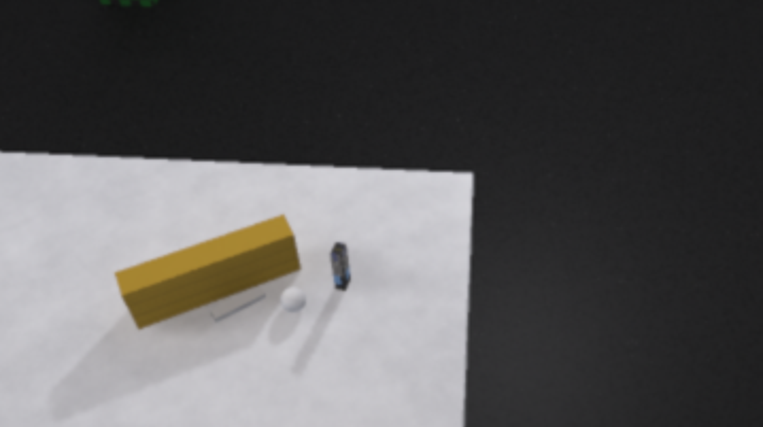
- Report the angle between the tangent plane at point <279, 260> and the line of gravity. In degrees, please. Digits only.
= 0
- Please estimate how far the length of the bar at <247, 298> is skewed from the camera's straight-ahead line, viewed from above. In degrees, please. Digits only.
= 61
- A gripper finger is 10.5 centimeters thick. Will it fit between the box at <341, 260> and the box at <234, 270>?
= No.
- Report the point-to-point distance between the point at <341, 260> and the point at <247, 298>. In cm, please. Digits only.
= 13.3
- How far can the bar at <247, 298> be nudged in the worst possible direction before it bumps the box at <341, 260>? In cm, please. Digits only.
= 8.7
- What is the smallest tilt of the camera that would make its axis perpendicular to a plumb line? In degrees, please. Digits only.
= 48
